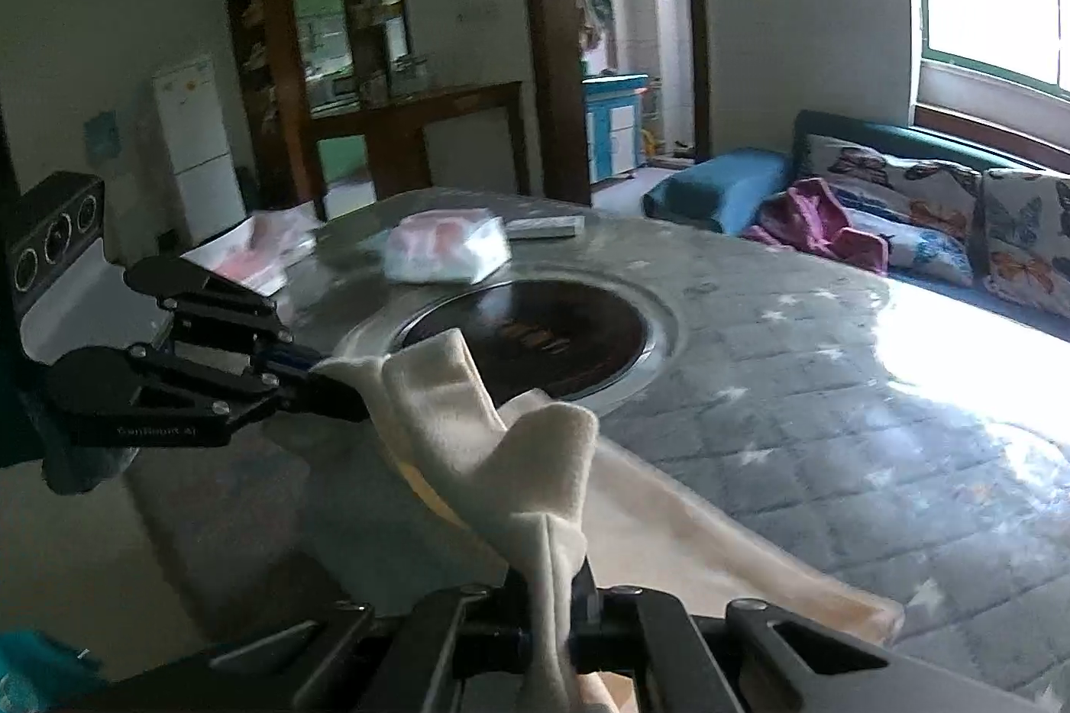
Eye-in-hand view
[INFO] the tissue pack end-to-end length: 5.8 inches
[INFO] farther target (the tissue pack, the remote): the remote
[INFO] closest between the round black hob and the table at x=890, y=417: the table
